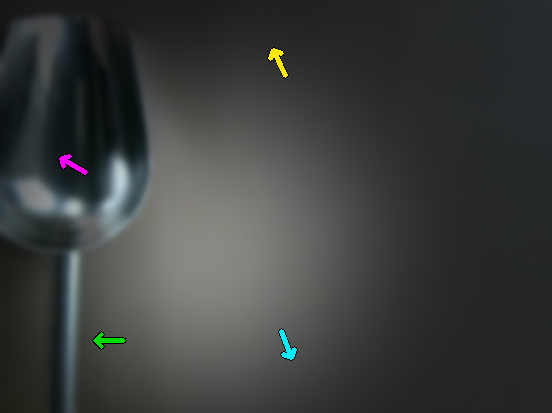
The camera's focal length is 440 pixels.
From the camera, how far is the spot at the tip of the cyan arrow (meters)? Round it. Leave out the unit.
0.32
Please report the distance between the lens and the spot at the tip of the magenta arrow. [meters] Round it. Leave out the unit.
0.27
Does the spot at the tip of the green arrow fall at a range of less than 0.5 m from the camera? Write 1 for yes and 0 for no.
1
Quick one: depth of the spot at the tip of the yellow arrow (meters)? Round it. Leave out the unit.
0.30
